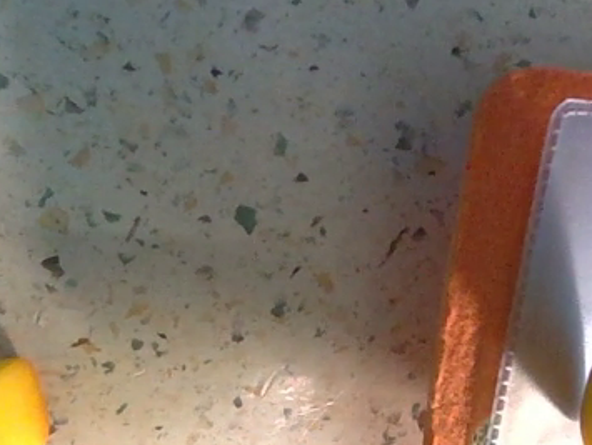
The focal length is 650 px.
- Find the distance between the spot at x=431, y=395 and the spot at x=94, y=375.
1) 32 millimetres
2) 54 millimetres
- 2) 54 millimetres
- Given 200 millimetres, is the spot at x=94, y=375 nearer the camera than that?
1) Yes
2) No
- 1) Yes
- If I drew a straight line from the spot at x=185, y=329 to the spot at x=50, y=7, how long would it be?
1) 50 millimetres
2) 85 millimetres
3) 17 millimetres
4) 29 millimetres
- 1) 50 millimetres
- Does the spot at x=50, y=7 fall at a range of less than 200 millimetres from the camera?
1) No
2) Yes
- 2) Yes
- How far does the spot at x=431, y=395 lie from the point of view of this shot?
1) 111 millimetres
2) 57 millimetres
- 1) 111 millimetres
